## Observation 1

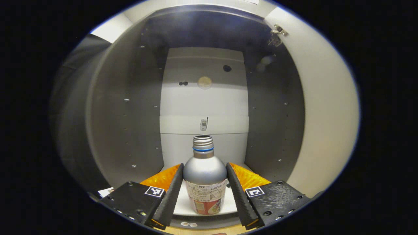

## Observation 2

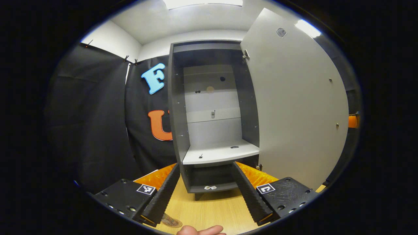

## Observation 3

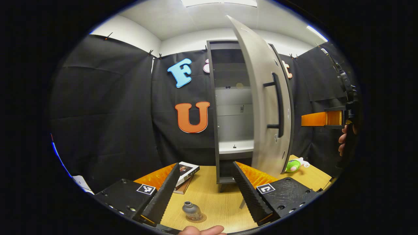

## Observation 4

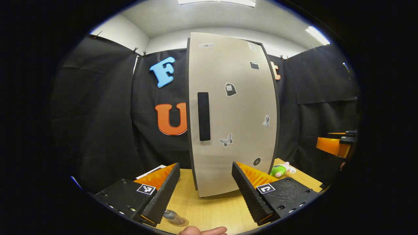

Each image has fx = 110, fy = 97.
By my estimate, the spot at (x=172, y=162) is 79.6 cm from the camera.
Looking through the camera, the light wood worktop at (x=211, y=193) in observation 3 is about 45.5 cm away.
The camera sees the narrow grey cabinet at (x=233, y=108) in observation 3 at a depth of 66.6 cm.
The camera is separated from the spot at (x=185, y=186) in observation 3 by 49.2 cm.
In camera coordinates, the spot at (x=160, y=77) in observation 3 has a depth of 90.3 cm.
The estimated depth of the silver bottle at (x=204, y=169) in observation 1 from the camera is 10.3 cm.
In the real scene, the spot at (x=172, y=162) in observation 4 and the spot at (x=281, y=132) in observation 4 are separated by 109.5 cm, point to point.
